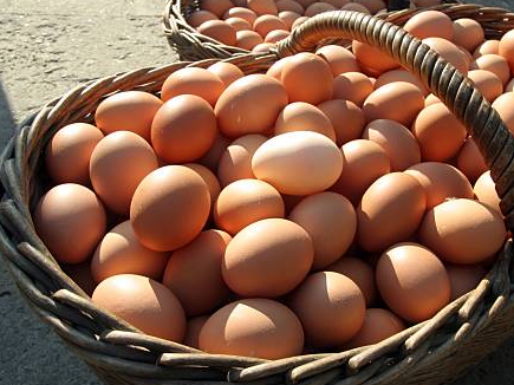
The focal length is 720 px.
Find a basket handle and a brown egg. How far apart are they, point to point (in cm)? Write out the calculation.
Basket handle: pixel (457, 103), depth ~ 44.4 cm
Brown egg: pixel (253, 331), depth ~ 41.7 cm
Gap in the image plane ~ 18.2 cm
Depth gap = 44.4 - 41.7 = 2.7 cm
Total distance = sqrt(gap in the image plane**2 + depth gap**2) = sqrt(18.2**2 + 2.7**2) = 18.4 cm
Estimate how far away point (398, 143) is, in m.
0.571
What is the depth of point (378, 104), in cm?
61.2
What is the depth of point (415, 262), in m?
0.472
